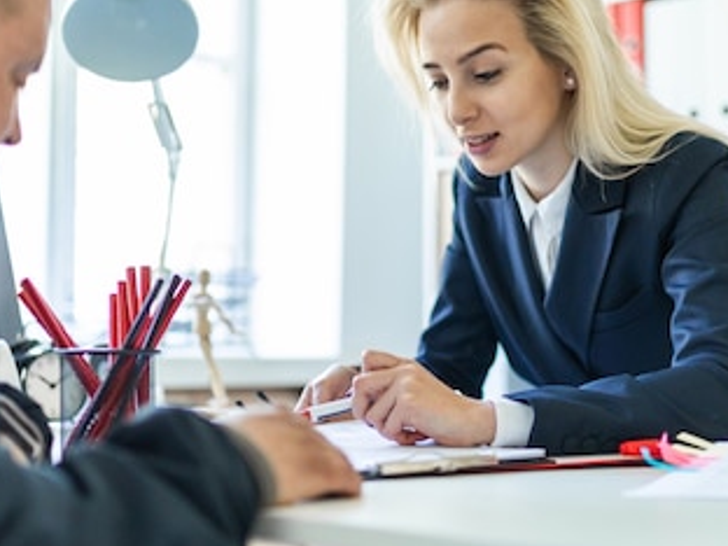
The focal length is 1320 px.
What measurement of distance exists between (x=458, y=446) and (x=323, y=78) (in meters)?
2.49

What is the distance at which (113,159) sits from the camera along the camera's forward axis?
11.0ft

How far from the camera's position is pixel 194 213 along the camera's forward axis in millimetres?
3548

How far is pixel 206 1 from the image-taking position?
3.62 metres

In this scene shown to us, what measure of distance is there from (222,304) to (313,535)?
268 cm

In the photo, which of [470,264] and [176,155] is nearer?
[470,264]

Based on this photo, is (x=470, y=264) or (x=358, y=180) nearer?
(x=470, y=264)

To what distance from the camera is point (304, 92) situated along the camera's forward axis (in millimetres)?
3589

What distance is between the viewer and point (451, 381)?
186 cm

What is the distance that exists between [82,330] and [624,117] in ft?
5.80

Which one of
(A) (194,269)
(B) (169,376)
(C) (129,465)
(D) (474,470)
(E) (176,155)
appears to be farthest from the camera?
(A) (194,269)

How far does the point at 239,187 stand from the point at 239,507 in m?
2.98

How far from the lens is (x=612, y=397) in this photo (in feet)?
4.10

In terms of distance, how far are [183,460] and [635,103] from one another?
47.5 inches

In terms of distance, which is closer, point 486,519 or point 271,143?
point 486,519

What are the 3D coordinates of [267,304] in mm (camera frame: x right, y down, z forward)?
(-262, 86, 3583)

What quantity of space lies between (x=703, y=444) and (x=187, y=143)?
2.59 meters

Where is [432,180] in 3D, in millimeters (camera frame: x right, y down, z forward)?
(178, -238, 3419)

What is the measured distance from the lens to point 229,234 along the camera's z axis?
361 cm

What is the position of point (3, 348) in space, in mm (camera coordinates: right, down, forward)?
(-285, 60, 1053)

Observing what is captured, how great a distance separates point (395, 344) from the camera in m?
3.59

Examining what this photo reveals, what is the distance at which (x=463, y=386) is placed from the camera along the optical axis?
1871 mm

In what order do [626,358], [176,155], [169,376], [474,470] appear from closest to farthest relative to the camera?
[474,470]
[626,358]
[176,155]
[169,376]
